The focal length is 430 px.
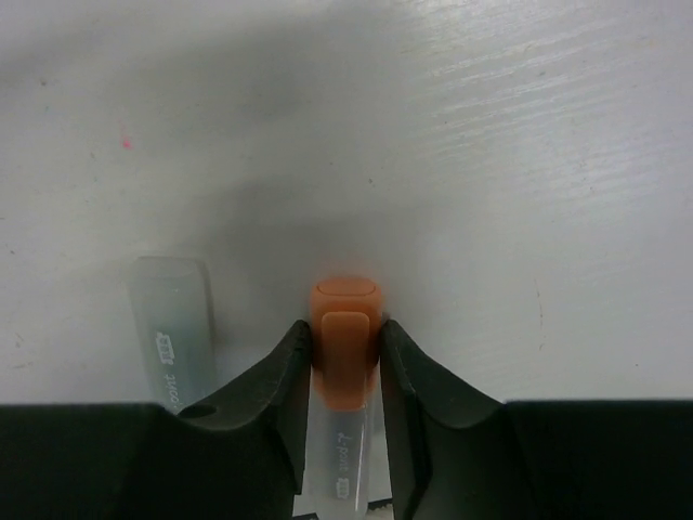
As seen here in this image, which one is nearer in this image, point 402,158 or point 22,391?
point 402,158

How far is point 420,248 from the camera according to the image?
132mm

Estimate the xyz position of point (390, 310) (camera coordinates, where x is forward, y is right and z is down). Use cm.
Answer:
(14.2, 1.3, 1.6)

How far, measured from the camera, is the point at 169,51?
0.107 m

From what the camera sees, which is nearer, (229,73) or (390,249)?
(229,73)

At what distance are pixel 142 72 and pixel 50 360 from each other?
0.358 feet

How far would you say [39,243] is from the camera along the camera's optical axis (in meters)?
0.131

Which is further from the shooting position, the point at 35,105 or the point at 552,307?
the point at 552,307

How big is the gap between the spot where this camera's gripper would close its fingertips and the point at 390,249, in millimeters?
35

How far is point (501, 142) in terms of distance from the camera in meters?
0.117

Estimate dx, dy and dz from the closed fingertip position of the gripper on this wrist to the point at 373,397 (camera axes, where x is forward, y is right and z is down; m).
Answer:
(0.007, 0.010, 0.026)

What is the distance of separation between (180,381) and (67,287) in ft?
0.157

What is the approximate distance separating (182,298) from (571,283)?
0.413 feet

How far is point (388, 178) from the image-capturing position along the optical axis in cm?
12.2

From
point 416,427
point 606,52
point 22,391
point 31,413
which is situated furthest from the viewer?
point 22,391

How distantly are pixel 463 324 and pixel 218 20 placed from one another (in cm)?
11.5

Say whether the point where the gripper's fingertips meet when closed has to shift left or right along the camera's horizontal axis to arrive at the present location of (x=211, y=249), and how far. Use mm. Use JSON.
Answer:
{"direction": "left", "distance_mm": 42}

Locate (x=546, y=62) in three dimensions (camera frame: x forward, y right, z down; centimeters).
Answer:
(10.8, 5.0, -5.2)

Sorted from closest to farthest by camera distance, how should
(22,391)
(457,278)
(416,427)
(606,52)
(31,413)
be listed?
(31,413), (416,427), (606,52), (457,278), (22,391)

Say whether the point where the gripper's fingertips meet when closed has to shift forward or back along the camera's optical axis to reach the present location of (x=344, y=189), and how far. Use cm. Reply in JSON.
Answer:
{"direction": "back", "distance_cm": 2.5}

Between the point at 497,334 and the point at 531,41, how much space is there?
0.090 m

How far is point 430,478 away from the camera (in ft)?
0.181

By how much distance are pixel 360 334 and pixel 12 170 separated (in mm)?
111

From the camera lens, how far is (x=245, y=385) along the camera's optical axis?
0.288 feet

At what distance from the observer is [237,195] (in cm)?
12.4

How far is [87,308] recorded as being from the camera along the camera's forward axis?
0.142 meters

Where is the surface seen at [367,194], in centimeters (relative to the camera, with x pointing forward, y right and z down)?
(12.4, 0.5, -2.0)
